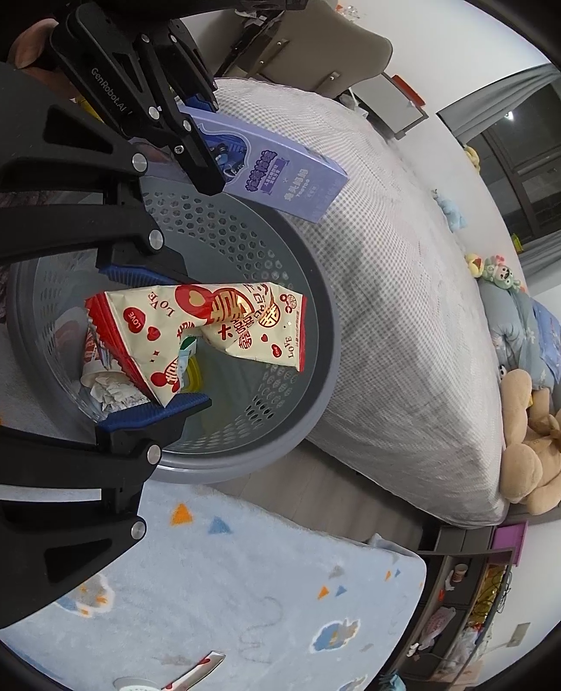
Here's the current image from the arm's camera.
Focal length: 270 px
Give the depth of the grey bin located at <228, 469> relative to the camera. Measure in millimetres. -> 134 millimetres
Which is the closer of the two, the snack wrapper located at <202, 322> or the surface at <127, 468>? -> The surface at <127, 468>
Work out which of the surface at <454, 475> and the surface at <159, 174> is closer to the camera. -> The surface at <159, 174>
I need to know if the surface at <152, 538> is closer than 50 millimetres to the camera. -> Nope
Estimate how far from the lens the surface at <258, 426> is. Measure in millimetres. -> 193 millimetres
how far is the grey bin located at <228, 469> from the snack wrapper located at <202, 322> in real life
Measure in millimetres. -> 88 millimetres
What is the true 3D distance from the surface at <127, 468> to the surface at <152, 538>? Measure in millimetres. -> 109 millimetres
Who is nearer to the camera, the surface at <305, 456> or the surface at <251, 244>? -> The surface at <251, 244>
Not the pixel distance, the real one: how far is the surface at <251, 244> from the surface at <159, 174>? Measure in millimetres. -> 162 millimetres
